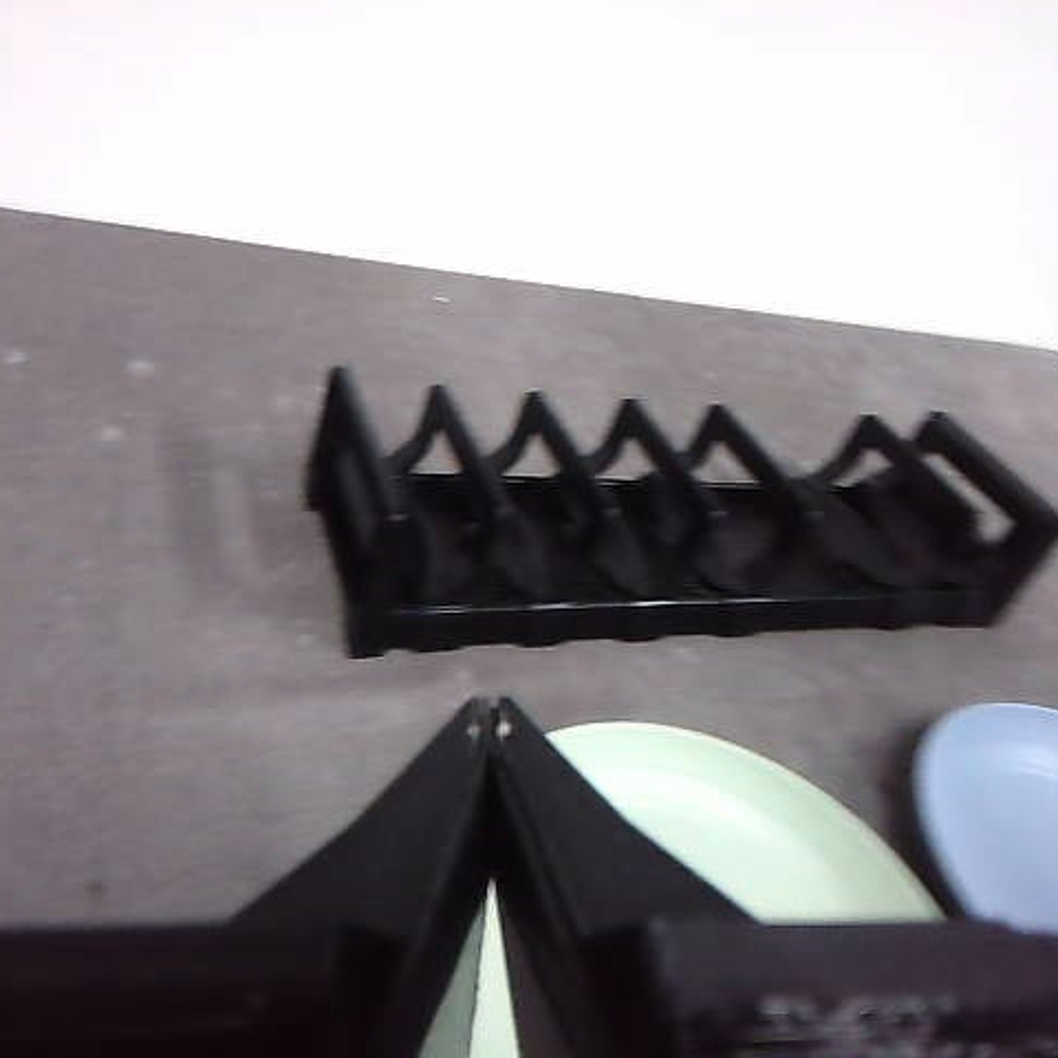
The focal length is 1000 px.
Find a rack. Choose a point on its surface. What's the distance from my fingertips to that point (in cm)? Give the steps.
Where the fingertips would meet: pixel (487, 732), depth ≈ 13.3 cm
Rack: pixel (671, 532), depth ≈ 50.3 cm
Ahead = object depth - fingertip depth = 50.3 - 13.3 = 37.0 cm
Right of the fingertips ≈ 9.2 cm
Down from the fingertips ≈ -2.6 cm
Distance = √(ahead² + right² + down²) = √(37.0² + 9.2² + (-2.6)²) = 38.2 cm
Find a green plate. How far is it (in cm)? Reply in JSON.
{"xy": [737, 847], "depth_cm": 40.0}
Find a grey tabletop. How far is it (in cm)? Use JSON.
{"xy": [34, 574], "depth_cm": 42.2}
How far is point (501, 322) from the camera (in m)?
0.756
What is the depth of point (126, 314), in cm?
61.6
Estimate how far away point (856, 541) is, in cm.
59.3
